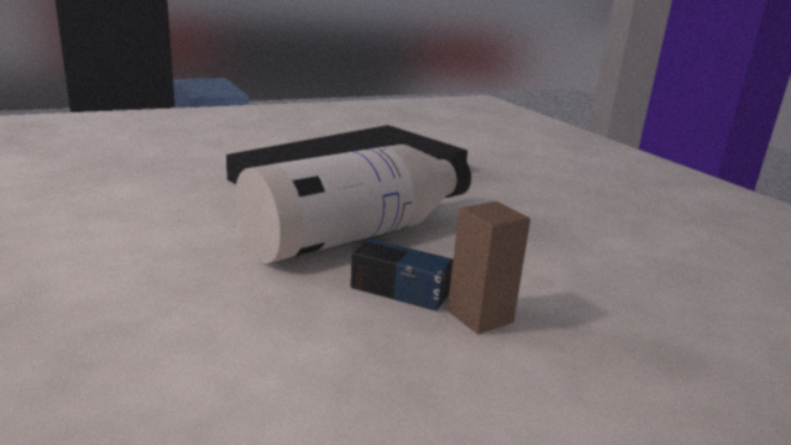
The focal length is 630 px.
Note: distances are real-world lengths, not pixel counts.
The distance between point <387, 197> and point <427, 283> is 8 cm.
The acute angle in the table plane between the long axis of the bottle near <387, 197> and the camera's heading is 50 degrees.
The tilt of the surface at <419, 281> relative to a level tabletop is 90 degrees.
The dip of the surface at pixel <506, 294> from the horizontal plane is 90 degrees.
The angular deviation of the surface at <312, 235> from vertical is 14 degrees.
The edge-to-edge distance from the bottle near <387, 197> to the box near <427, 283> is 2 cm.
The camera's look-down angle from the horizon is 23 degrees.
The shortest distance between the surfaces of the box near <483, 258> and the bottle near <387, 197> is 8 cm.
